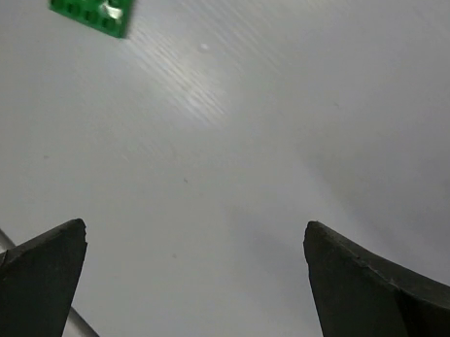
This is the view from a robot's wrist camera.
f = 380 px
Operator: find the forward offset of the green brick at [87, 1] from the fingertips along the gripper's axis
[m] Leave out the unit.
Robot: 0.197
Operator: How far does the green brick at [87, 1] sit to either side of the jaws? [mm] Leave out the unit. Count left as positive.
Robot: 83
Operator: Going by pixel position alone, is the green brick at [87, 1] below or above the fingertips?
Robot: above
